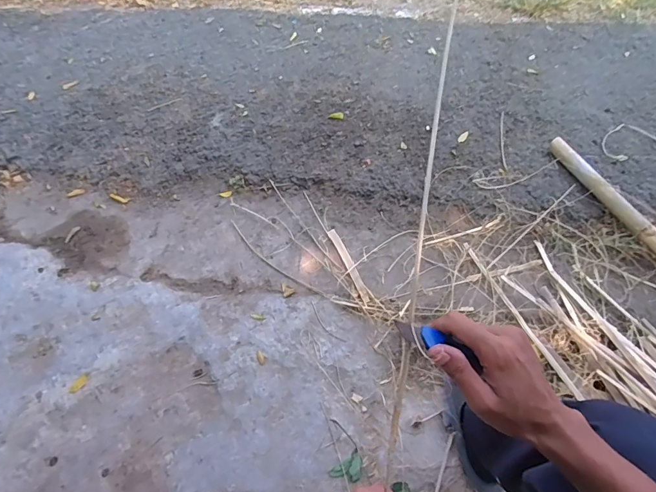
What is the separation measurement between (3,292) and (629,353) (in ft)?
5.563

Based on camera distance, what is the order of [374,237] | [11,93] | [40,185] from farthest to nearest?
[11,93] → [40,185] → [374,237]

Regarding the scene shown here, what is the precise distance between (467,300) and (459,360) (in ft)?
2.757

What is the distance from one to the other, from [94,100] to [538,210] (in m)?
1.646

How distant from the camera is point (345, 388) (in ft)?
3.308

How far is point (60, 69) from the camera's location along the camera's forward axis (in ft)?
5.981

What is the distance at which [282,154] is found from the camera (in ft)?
4.705

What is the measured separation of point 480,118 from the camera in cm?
150.1

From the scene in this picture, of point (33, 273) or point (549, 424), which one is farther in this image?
point (33, 273)

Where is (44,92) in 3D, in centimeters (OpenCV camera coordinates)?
(-110.0, -59.4, 171.7)

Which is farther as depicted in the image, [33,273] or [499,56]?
[499,56]

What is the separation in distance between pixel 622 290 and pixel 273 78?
4.683 feet

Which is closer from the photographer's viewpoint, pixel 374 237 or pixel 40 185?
pixel 374 237

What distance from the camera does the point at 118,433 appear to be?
0.976 m

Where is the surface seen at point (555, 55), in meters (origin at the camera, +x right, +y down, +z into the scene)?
(0.969, -0.808, 1.779)

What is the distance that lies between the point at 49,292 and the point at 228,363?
0.604 m

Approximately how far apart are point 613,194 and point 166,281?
4.432 feet

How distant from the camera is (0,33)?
6.807 feet

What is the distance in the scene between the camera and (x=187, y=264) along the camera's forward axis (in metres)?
1.283

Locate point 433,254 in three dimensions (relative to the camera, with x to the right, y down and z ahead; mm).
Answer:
(313, 27, 1231)

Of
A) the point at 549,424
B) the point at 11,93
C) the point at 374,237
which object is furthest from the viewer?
the point at 11,93

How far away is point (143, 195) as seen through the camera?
56.65 inches

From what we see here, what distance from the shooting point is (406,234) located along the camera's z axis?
50.65 inches
